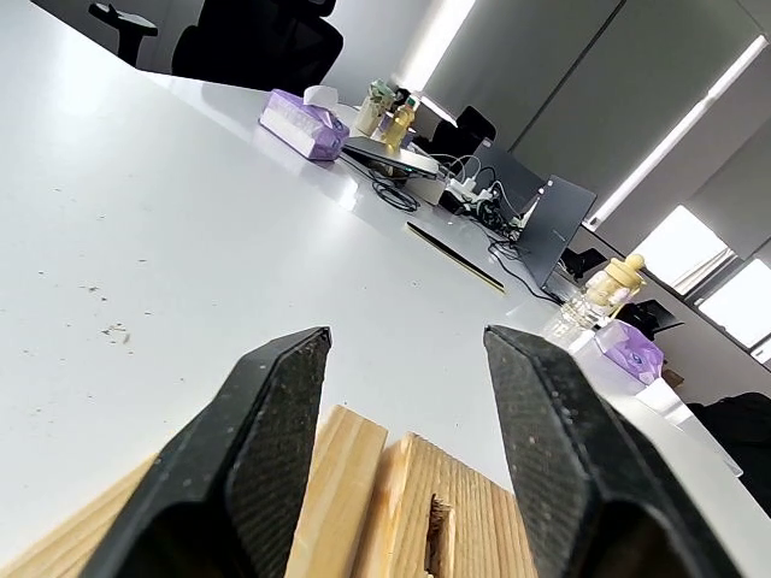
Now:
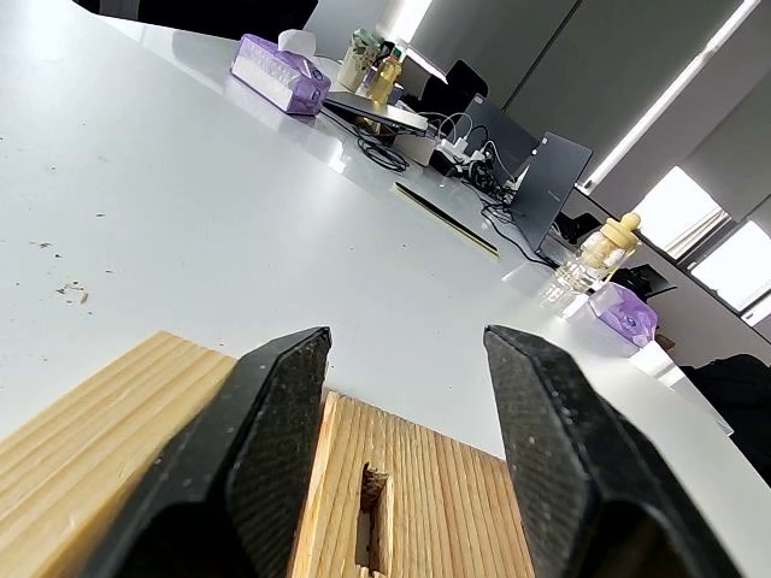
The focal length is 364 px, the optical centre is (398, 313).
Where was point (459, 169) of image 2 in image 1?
[467, 207]
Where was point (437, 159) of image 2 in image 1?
[447, 199]
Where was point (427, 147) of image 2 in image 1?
[437, 188]
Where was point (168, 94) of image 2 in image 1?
[201, 144]
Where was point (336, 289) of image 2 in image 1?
[350, 328]
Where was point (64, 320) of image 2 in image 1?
[109, 360]
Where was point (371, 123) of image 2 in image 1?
[385, 166]
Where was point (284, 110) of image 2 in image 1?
[306, 156]
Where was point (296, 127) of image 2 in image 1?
[316, 171]
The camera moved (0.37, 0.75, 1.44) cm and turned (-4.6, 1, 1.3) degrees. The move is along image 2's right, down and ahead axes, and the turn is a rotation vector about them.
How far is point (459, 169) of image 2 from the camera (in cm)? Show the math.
Same point in image 1: (467, 207)
Lens distortion: small
With the camera's turn undone = (467, 207) rotated by (4.6, -1, -1.3) degrees = (459, 173)
Disparity in y = 173 − 169 = 4 px, too small to triangulate
Depth ≈ 111.5 cm
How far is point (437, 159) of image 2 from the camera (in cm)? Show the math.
Same point in image 1: (447, 199)
Lens distortion: small
With the camera's turn undone = (447, 199) rotated by (4.6, -1, -1.3) degrees = (439, 165)
Disparity in y = 165 − 159 = 6 px, too small to triangulate
Depth ≈ 94.9 cm
